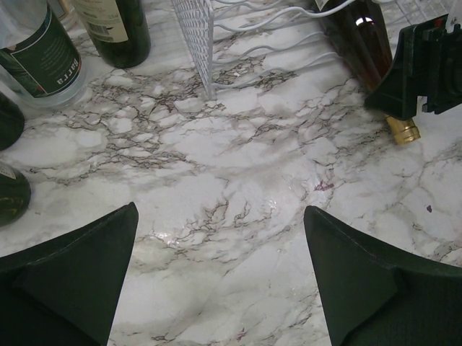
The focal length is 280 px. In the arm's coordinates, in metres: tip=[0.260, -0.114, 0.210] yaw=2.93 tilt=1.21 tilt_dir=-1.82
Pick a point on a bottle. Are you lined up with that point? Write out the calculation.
Bottle: at (361, 43)
Going straight down, the gripper lands at: (213, 246)
Offset right in the image ≈ 0.191 m
Offset up in the image ≈ 0.260 m
Image right, in the arm's axes = (cos(yaw), sin(yaw)) = (cos(2.93), sin(2.93)) = (-0.978, 0.210)
Image up, in the arm's axes = (-sin(yaw), cos(yaw)) = (-0.210, -0.978)
Move = offset right * image right + offset up * image up = 0.191 * (-0.978, 0.210) + 0.260 * (-0.210, -0.978) = (-0.241, -0.214) m
Target = tip + move = (0.260, -0.114) + (-0.241, -0.214) = (0.019, -0.328) m
Distance to move = sqrt((-0.241)^2 + (-0.214)^2) = 0.322 m
Lined up (within 0.02 m)? 0.322 >= 0.02, so no
